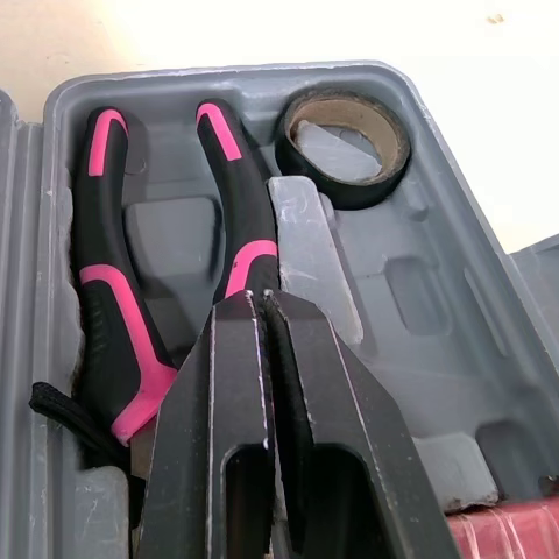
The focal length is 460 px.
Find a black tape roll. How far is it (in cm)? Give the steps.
Location: (326, 105)
Endpoints: (286, 109), (399, 181)
Size in pixels = √((399 − 286)² + (181 − 109)²) = 134 px
Physical size ≈ 4.1 cm
Depth = focal length × physical size ÷ size in pixels = 460 × 4.1 ÷ 134 = 14.1 cm
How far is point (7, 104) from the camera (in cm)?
13.1
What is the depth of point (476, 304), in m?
0.12
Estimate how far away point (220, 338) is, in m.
0.07
